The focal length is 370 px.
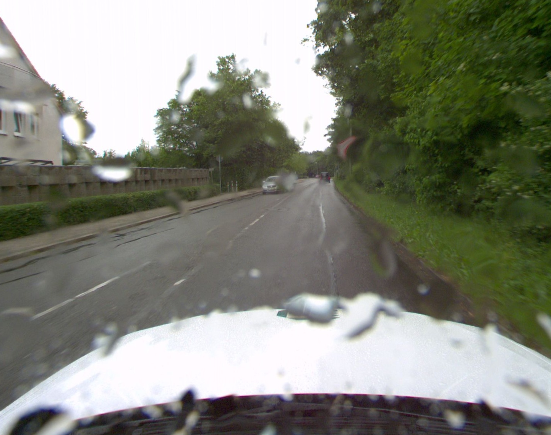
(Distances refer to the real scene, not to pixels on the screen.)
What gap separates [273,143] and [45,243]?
36755mm

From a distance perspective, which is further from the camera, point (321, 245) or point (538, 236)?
point (321, 245)

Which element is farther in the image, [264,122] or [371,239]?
[264,122]

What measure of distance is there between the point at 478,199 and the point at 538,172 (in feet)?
8.87

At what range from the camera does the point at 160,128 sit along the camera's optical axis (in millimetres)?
41144

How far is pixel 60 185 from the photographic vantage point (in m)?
13.9

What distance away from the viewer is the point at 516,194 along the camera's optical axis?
16.5 feet

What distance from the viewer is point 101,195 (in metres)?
16.4

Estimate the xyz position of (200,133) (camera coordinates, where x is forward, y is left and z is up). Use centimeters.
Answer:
(4129, 827, 934)

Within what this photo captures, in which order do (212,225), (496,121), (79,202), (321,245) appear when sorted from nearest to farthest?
(496,121) → (321,245) → (212,225) → (79,202)

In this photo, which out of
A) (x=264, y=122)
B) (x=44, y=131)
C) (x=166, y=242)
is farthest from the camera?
(x=264, y=122)

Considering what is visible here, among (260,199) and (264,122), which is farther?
(264,122)

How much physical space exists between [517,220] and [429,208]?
3965 millimetres

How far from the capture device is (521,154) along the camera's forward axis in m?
4.72

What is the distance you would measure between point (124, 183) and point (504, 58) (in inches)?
656

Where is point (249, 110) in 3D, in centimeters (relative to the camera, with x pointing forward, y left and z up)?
(3674, 256, 1076)

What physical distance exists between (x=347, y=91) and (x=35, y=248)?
13343 millimetres

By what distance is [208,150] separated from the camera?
37.9 meters

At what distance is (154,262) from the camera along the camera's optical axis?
6.87 meters

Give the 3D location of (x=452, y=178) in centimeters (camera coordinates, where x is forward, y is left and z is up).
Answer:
(821, -408, 88)

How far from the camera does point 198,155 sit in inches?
1695

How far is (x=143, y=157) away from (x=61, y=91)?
37.4 feet

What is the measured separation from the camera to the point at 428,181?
794 cm
